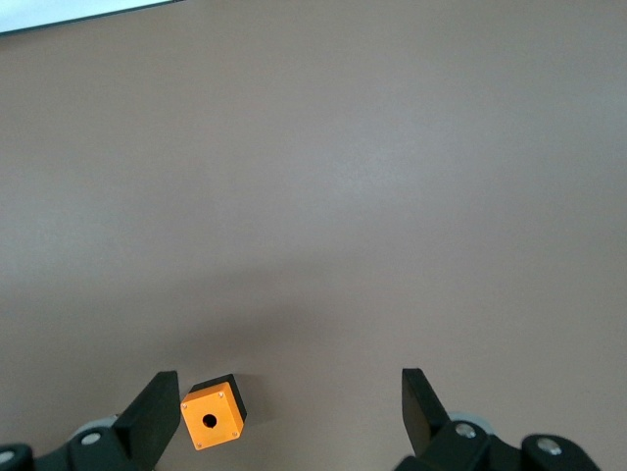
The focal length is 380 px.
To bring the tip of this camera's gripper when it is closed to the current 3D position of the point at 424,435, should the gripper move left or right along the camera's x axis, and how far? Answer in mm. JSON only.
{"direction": "right", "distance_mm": 45}

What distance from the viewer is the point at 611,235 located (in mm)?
602

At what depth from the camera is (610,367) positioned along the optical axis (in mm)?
617

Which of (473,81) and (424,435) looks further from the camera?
(473,81)

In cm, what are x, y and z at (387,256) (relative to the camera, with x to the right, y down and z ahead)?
(11.5, 3.1, 61.0)

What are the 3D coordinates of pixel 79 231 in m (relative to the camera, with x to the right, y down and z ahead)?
(-0.383, -0.010, 0.611)

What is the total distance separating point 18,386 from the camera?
63.0cm

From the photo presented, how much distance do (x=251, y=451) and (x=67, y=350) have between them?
0.351 meters

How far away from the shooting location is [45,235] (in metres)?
0.611

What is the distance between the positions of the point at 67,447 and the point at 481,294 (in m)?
0.613

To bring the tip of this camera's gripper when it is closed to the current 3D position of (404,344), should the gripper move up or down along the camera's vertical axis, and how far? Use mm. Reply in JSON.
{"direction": "down", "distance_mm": 117}

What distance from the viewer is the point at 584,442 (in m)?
0.628

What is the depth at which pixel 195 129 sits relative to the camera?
23.53 inches

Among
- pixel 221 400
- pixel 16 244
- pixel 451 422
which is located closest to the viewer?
pixel 451 422

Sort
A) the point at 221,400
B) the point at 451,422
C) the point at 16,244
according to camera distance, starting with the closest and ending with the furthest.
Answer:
the point at 451,422, the point at 221,400, the point at 16,244

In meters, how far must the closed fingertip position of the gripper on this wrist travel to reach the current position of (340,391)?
0.506

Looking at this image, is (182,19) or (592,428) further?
(592,428)

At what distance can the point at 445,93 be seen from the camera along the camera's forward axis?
1.937 ft

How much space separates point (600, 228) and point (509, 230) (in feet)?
0.475

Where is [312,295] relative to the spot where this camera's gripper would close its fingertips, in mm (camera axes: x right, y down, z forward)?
(4, 35, 452)

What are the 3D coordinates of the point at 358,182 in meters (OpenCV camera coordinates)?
(0.067, -0.087, 0.602)

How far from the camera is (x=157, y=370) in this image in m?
0.627

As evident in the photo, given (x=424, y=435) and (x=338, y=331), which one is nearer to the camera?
(x=424, y=435)

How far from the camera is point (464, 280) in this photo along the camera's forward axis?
2.006 ft

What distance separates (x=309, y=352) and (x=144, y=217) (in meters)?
0.346

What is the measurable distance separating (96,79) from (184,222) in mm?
263

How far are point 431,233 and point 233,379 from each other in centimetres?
40.2
